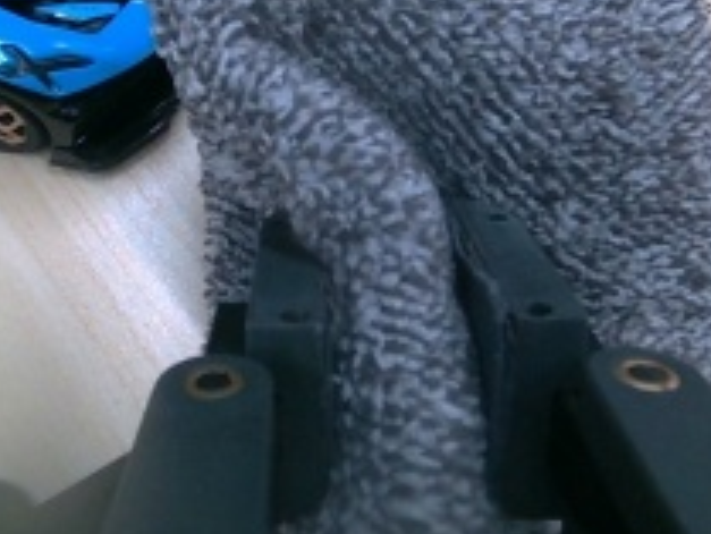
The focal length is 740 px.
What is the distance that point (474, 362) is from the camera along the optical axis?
82 millimetres

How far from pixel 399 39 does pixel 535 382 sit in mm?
47

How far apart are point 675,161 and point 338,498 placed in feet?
0.21

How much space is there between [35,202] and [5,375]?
3.0cm

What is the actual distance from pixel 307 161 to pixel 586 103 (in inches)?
1.57

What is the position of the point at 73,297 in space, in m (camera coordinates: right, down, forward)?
(-0.045, 0.005, 0.117)

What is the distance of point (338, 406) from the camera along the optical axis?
0.265 ft

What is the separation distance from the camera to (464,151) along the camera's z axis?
10.1 cm

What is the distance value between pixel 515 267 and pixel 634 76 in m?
0.04

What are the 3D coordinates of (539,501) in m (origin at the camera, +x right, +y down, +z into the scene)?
(0.019, 0.024, 0.078)

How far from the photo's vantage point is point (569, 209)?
0.10m

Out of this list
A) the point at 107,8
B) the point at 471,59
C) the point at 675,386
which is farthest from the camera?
the point at 107,8

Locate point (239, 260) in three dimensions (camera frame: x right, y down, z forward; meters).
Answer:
(-0.016, -0.001, 0.100)

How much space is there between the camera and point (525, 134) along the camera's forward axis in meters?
0.10

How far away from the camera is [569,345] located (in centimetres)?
7.4

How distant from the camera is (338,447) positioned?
0.08 m

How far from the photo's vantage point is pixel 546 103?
3.88 inches

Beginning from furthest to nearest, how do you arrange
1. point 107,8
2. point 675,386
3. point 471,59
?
point 107,8 > point 471,59 > point 675,386

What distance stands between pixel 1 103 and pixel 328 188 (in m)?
0.06

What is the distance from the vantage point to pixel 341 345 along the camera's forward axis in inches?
3.23

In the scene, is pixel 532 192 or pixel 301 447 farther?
pixel 532 192

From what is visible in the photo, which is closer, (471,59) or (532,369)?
(532,369)

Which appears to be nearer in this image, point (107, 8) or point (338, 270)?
point (338, 270)
